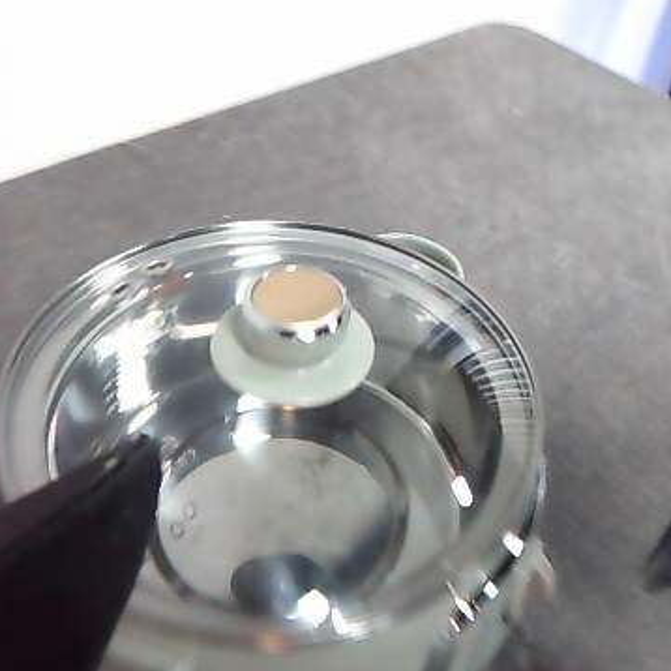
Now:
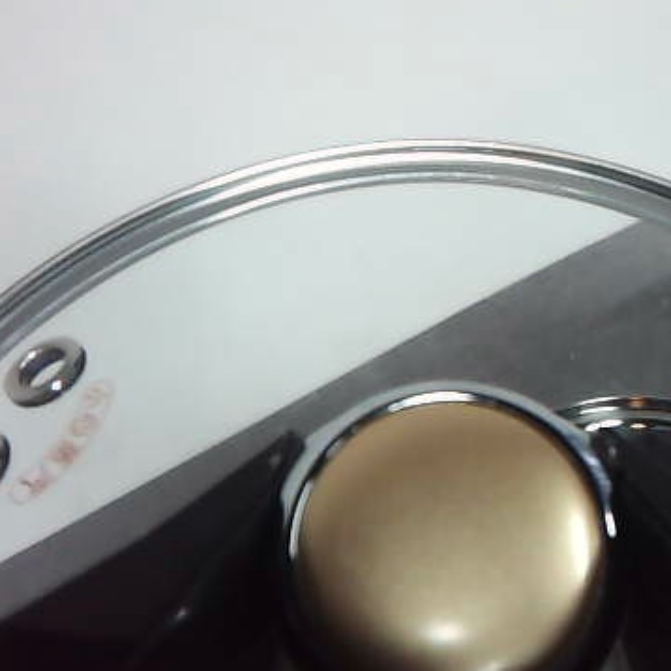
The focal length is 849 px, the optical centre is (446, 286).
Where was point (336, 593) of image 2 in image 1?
moved
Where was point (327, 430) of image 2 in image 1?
moved
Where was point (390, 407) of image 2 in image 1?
moved
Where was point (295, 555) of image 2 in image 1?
on the gripper
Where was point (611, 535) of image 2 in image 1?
on the gripper
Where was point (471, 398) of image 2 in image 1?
moved
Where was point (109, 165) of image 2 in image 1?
out of view
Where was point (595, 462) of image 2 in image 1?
on the gripper
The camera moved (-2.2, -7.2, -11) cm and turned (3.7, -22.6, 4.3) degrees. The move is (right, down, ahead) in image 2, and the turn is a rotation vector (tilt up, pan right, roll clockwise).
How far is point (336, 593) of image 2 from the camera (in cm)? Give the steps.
Match in image 1: it moved, so can't triangulate
Depth ≈ 9.3 cm
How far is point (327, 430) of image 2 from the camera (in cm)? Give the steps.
Match in image 1: it moved, so can't triangulate
Depth ≈ 10.5 cm
